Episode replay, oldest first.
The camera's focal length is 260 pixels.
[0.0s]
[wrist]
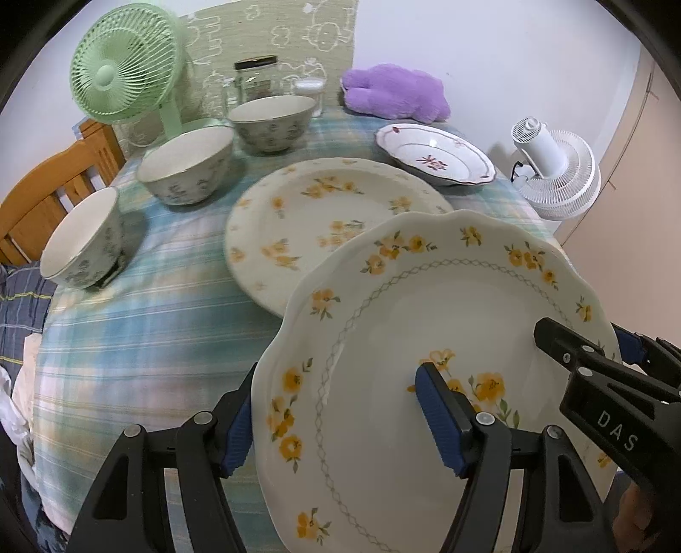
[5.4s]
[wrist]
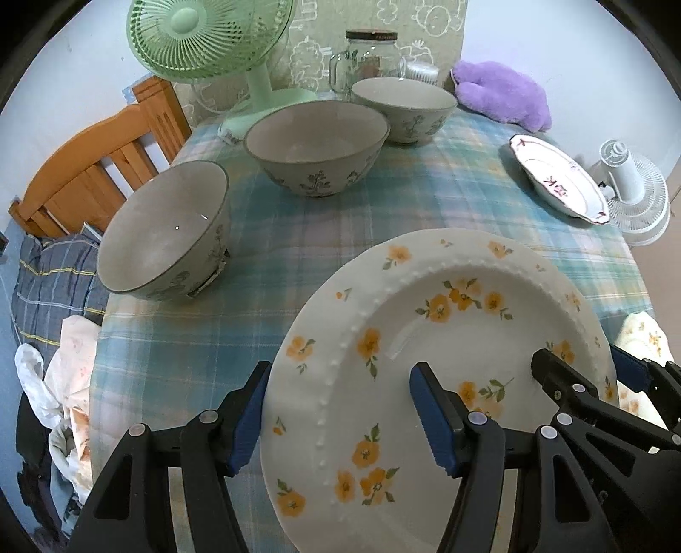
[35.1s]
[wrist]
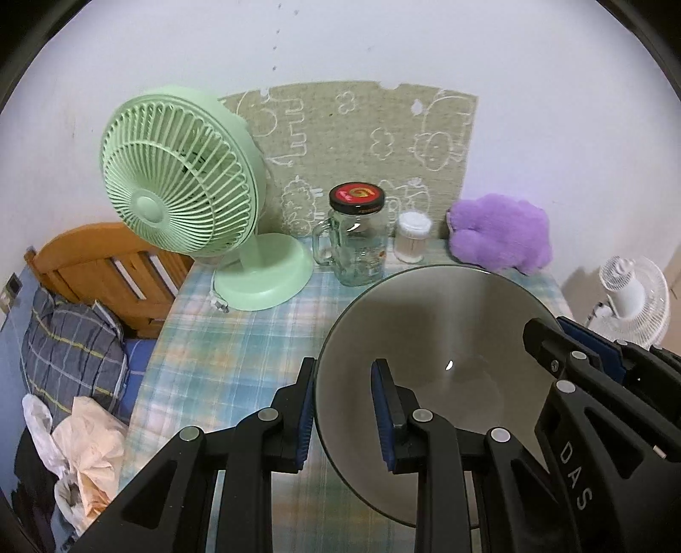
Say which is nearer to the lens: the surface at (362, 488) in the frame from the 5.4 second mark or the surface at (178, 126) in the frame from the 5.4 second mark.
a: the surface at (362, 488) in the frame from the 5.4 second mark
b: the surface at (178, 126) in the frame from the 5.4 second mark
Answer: a
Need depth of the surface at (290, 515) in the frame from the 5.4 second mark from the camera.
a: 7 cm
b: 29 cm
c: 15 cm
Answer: a
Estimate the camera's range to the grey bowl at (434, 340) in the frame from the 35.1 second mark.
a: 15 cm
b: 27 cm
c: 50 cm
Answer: a
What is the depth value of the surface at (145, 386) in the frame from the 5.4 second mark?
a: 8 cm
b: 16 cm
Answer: b
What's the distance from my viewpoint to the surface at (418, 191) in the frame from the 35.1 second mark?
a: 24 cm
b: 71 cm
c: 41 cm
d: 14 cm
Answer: c
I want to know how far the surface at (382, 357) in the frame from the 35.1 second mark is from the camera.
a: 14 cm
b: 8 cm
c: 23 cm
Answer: a
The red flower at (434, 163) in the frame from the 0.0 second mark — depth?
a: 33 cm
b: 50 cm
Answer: a
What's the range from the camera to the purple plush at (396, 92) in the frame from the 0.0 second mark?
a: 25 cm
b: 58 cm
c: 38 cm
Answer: c
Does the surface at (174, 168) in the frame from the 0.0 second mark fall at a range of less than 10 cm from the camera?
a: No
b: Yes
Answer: a
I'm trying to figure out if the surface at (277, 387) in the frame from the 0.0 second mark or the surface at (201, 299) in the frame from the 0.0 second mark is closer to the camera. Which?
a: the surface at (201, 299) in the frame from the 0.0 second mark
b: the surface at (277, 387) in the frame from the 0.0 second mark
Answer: b
